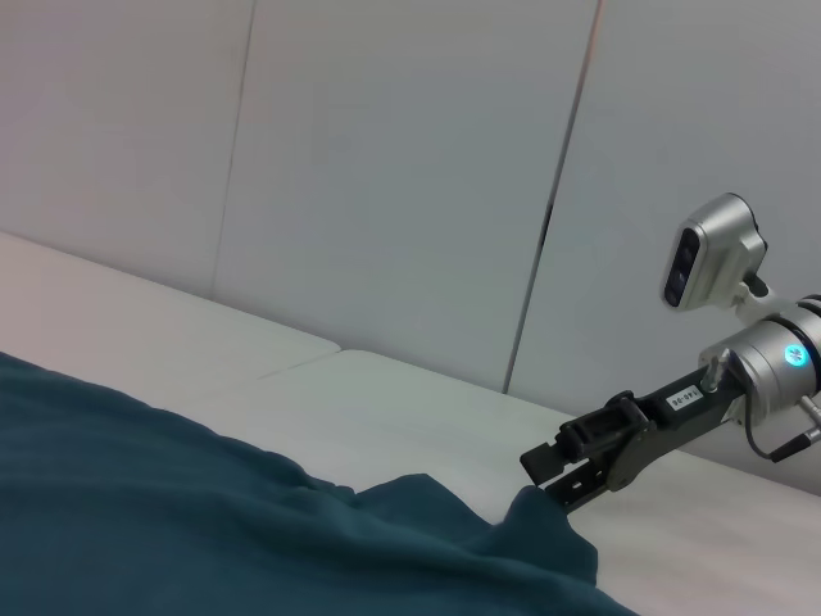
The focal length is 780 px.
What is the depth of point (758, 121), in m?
0.74
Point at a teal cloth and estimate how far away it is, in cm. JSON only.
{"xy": [137, 512], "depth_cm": 43.9}
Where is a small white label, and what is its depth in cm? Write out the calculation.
Position in the image: (690, 394)
Opposite edges: (670, 405), (700, 390)
Apparent size = √((700 - 670)² + (405 - 390)²) = 34 px
Physical size ≈ 2.3 cm
Depth = focal length · physical size / apparent size = 780 · 2.3 / 34 = 52.8 cm
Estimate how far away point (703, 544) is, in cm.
57.9
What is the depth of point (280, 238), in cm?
94.2
